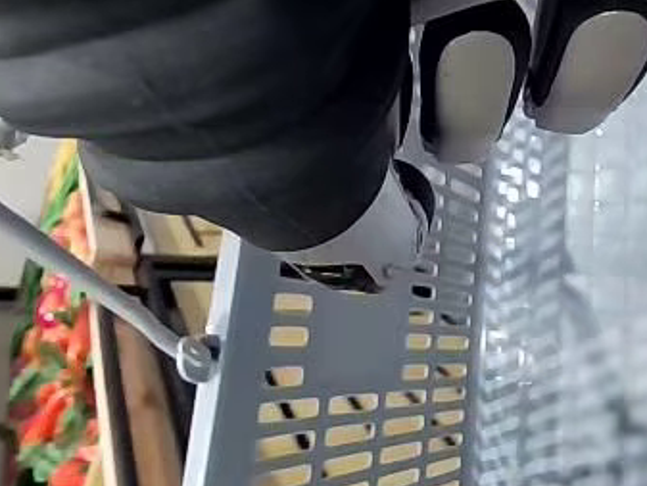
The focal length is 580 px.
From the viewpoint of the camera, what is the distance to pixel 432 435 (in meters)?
0.34

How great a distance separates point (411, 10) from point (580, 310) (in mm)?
289

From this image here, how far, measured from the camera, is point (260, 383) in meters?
0.26

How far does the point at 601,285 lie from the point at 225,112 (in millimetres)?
303

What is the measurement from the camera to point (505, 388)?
34.7 cm

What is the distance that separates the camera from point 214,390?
0.24m

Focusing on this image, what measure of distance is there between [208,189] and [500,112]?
54 mm

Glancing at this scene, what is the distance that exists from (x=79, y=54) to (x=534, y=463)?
0.34 m

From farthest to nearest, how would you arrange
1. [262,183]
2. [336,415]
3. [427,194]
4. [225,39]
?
[336,415] > [427,194] > [262,183] > [225,39]

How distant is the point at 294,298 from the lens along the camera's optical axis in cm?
26.9

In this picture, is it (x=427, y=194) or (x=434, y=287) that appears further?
(x=434, y=287)

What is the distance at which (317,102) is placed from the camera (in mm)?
65

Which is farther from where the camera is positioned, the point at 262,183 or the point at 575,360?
the point at 575,360

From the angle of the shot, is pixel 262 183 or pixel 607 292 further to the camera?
pixel 607 292

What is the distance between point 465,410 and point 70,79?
0.34m

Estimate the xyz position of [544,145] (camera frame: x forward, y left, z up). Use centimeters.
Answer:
(34.4, -13.4, 5.9)

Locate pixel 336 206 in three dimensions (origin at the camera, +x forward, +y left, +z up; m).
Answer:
(0.085, -0.002, 0.005)

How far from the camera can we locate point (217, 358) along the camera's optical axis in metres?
0.24

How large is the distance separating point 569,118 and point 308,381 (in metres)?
0.20

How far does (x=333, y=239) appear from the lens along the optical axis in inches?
3.65

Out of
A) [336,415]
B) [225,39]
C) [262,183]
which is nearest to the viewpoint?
[225,39]

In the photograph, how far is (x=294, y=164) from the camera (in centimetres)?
7.2

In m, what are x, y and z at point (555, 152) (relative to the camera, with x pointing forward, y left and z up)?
(0.339, -0.139, 0.054)
